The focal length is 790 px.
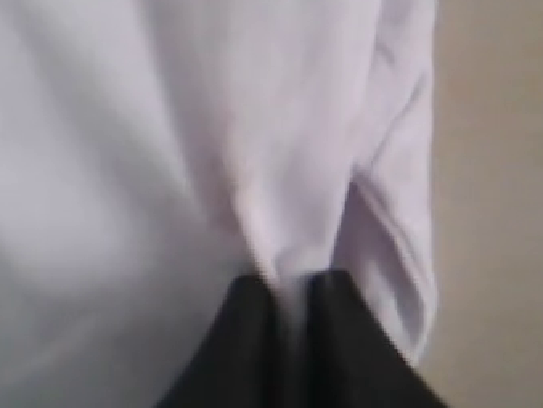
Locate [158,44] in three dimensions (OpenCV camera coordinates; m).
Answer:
(-0.019, -0.027, 0.133)

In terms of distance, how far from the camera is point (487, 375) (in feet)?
0.433

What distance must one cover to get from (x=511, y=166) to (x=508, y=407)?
39 mm

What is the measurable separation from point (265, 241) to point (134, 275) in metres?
0.026

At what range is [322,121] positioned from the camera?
12.7cm

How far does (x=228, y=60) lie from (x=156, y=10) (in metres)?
0.016

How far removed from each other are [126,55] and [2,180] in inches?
1.24

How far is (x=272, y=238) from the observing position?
128 millimetres

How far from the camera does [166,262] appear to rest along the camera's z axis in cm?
13.8

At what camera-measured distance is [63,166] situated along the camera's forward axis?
14.0 cm

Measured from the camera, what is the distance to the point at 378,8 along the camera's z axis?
0.417ft

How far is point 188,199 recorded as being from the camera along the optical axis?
0.135m

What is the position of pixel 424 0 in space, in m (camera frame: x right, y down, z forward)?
(0.025, -0.034, 0.128)

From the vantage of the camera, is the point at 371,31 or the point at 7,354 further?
the point at 7,354

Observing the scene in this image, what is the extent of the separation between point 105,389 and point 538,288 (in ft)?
0.249

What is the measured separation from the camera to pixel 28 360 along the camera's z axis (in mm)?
147

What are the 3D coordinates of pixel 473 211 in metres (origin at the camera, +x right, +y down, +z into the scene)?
(0.033, 0.001, 0.131)

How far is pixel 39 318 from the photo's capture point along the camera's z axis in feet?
0.473
